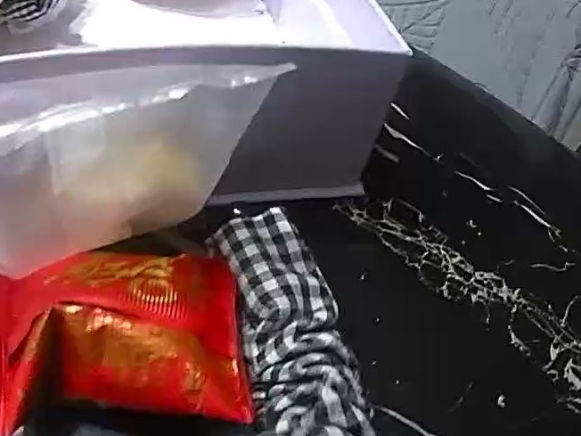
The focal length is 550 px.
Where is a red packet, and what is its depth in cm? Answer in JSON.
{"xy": [135, 332], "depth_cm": 10.8}
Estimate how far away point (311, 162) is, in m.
0.17
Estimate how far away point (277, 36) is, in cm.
22.9
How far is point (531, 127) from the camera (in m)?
0.25
